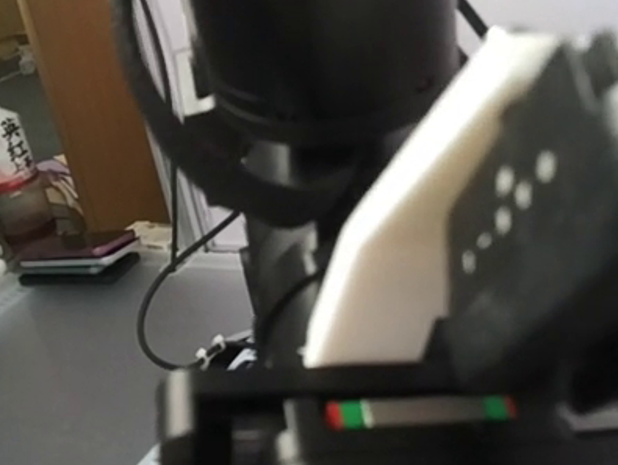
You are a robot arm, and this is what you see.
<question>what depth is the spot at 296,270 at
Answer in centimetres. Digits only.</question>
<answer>16.5</answer>
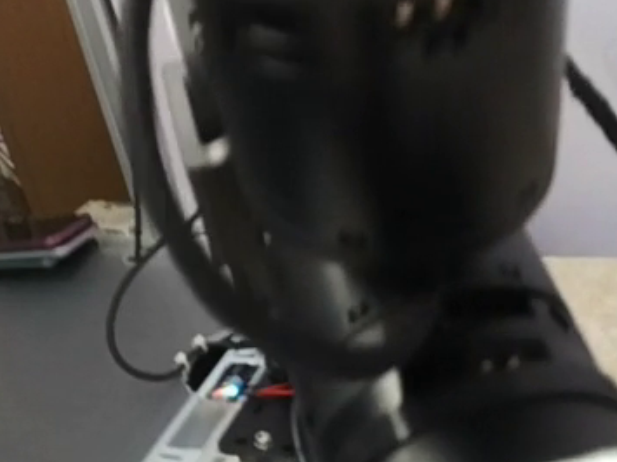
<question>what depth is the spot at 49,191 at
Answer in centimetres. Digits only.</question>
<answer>179.6</answer>
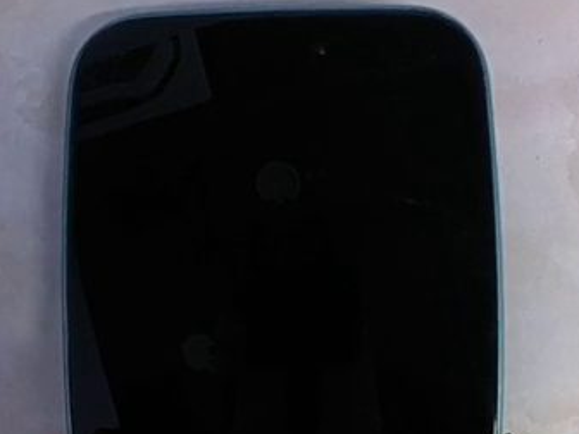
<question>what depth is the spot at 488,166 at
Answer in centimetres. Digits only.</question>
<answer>9.5</answer>
